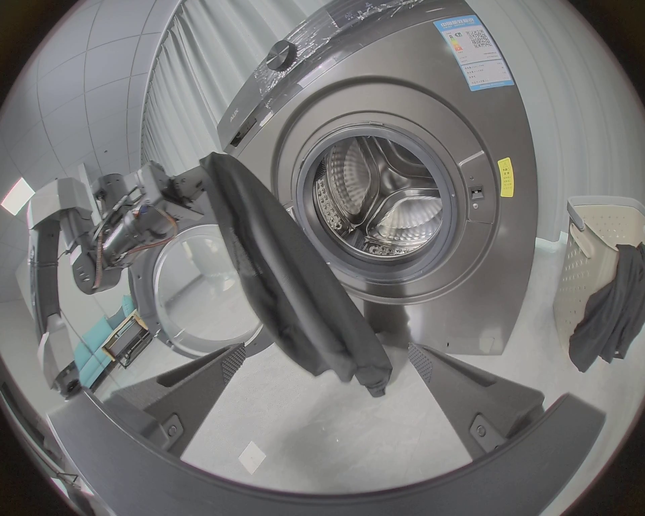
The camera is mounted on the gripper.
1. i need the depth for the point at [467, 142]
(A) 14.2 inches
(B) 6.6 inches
B
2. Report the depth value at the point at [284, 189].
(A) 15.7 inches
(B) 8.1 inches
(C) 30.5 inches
A
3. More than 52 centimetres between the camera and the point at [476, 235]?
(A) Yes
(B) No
B
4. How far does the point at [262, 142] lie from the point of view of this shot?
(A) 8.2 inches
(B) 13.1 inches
B
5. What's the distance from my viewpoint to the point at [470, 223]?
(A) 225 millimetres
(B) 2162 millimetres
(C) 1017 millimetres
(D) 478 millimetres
A
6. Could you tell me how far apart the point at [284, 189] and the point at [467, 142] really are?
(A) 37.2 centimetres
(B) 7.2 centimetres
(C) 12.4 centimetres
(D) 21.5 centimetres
A
